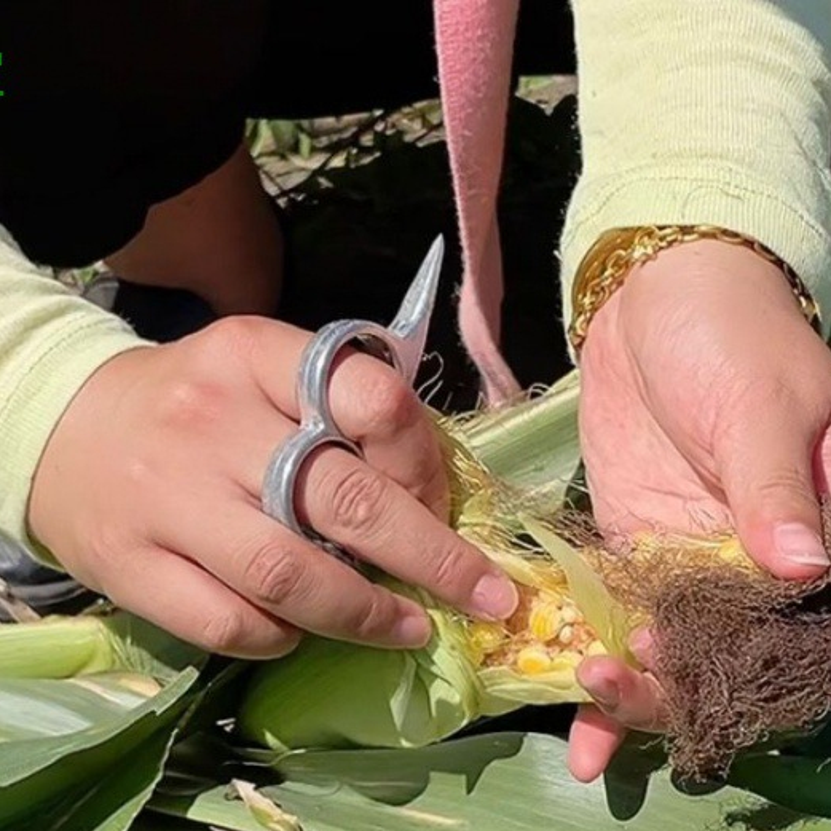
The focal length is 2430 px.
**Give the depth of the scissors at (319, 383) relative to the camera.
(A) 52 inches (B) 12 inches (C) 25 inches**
C

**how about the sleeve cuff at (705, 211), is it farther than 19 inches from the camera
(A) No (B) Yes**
B

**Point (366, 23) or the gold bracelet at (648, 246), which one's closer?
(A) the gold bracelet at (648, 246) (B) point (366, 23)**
A

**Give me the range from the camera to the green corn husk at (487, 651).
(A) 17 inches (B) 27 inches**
B

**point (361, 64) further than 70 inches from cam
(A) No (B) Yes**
A

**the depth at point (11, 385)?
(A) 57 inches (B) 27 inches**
B

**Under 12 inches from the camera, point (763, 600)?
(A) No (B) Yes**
A

